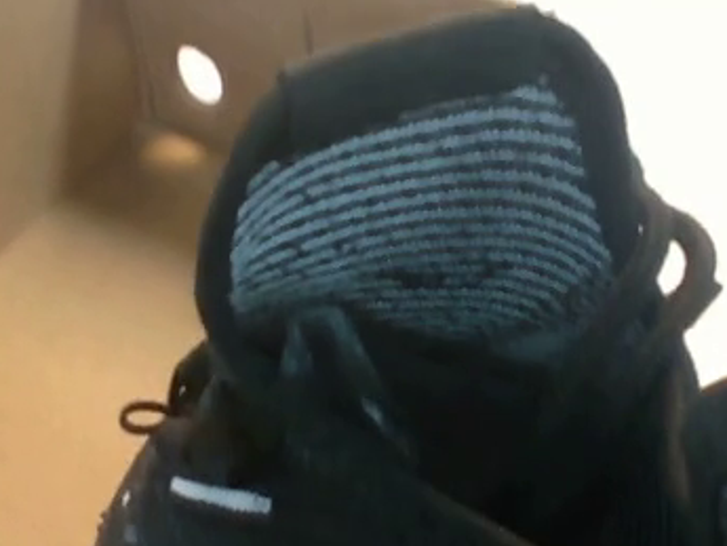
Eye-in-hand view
How far off is pixel (597, 245) from whoever took this picture? Roughly is fine. 15cm
Please report the distance between the lens and pixel (597, 275). Roughly is fine. 15cm
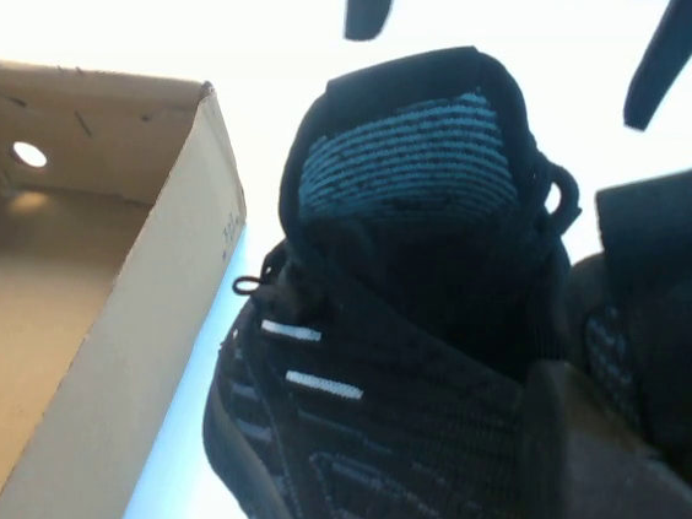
How far off is the box wall located at (120, 355) from whoever took this picture? Roughly is fine. 38cm
Please report the distance between the lens and pixel (556, 77). Roughly is fine. 62cm
